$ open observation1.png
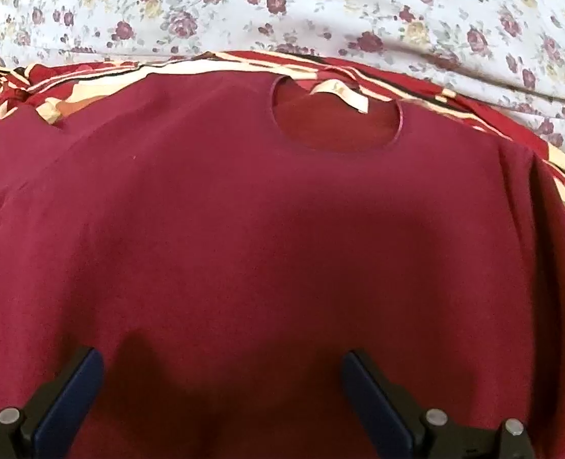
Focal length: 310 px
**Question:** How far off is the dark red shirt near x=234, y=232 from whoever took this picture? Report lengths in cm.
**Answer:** 14.4 cm.

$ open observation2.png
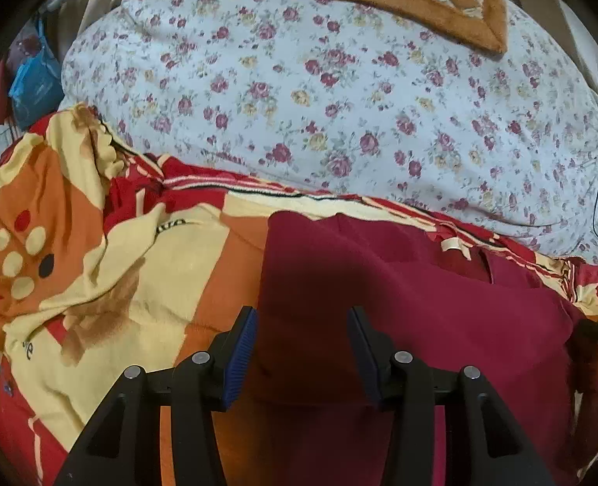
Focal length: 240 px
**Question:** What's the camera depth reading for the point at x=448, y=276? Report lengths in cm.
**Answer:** 19.5 cm.

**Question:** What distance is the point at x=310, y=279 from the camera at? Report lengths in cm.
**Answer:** 15.7 cm.

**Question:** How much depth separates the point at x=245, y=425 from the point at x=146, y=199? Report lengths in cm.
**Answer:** 14.6 cm.

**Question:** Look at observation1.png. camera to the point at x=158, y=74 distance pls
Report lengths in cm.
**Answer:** 23.4 cm.

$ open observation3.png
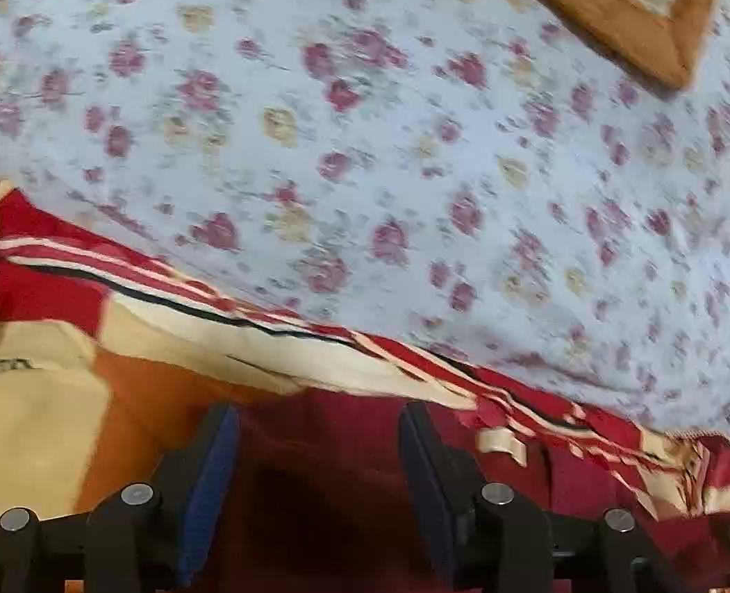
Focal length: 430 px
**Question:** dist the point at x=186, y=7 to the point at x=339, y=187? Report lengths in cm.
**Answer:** 17.0 cm.

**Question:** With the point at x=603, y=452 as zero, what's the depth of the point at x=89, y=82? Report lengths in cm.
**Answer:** -13.9 cm.

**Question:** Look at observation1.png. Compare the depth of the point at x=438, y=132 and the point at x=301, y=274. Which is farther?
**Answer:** The point at x=438, y=132.

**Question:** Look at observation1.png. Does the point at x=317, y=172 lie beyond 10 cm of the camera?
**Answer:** Yes.

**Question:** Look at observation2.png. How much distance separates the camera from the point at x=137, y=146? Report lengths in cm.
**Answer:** 29.3 cm.

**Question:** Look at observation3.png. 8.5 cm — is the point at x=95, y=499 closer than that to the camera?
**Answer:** No.

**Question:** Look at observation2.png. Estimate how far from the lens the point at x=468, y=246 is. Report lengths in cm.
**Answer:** 26.1 cm.

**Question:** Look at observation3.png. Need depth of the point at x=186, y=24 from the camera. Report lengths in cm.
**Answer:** 22.8 cm.

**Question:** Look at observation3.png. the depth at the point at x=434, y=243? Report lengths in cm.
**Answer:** 29.2 cm.

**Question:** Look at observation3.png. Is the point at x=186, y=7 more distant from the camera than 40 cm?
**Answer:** No.

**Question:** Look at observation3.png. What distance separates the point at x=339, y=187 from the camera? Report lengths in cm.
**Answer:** 27.0 cm.

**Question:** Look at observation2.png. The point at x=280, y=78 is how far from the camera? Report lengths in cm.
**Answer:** 26.3 cm.

